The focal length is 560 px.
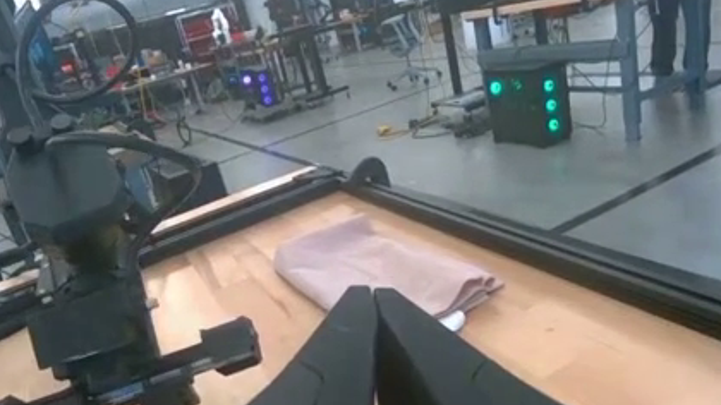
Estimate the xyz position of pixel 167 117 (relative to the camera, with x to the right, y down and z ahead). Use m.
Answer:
(-1.753, -0.769, 4.956)

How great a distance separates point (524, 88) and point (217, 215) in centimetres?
319.6

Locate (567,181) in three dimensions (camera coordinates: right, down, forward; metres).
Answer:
(1.114, -0.114, 3.092)

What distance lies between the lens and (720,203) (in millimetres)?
2485

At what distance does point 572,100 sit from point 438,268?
398.3 centimetres

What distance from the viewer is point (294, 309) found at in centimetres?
51.7

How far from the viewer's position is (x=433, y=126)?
15.221 ft

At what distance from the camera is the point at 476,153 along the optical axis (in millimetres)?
3904

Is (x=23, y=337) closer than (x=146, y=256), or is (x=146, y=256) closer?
(x=23, y=337)

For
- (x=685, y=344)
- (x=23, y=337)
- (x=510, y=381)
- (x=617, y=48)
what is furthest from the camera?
(x=617, y=48)

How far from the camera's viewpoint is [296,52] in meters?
5.146

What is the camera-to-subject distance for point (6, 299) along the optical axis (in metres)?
0.666

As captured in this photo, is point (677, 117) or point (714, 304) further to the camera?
point (677, 117)

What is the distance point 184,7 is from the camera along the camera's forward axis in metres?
4.783

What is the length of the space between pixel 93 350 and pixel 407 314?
0.270 metres

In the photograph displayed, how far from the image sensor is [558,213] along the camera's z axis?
2729mm

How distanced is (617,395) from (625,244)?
221.5 cm

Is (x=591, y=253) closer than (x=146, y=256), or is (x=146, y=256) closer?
(x=591, y=253)

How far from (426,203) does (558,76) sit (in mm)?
3220

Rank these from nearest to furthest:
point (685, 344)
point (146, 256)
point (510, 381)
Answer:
point (510, 381) → point (685, 344) → point (146, 256)

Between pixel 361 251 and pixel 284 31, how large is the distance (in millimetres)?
4817

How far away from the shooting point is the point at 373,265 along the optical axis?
536 mm

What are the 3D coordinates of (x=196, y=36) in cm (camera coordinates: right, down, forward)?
(-145.8, -146.6, 489.0)
